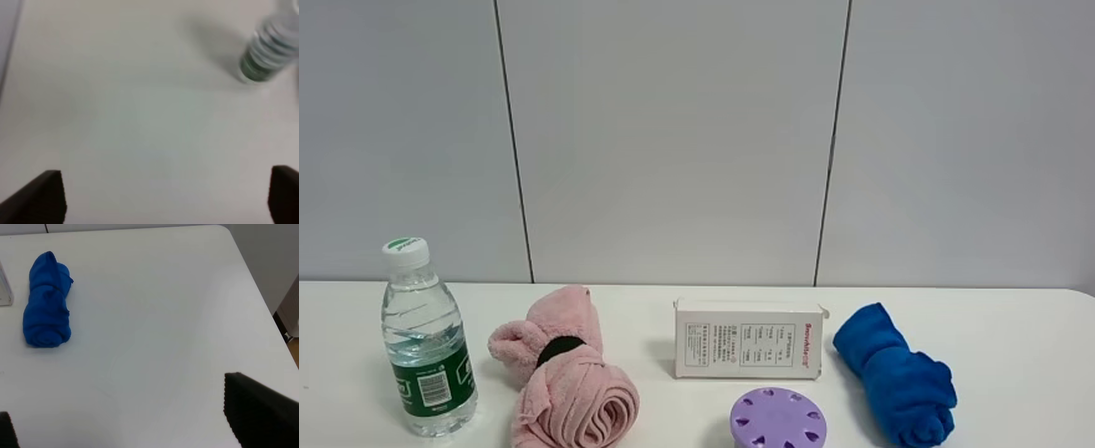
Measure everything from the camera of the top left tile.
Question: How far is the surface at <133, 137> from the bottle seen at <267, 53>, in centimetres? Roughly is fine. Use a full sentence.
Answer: A string stretched from the surface at <133, 137> to the bottle seen at <267, 53> would measure 22 cm.

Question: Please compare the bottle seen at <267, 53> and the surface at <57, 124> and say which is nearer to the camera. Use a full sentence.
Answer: Comparing how far the bottle seen at <267, 53> and the surface at <57, 124> are from the camera, the nearer is the bottle seen at <267, 53>.

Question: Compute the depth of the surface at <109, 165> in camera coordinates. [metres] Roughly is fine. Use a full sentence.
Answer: The depth of the surface at <109, 165> is 0.42 m.

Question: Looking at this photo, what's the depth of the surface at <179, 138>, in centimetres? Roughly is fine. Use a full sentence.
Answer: Measured from the camera, the surface at <179, 138> is 43 cm away.

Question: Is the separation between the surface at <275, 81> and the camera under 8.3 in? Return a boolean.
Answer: False

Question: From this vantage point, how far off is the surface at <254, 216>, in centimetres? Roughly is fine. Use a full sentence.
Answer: The z-distance from the camera to the surface at <254, 216> is 40 cm.

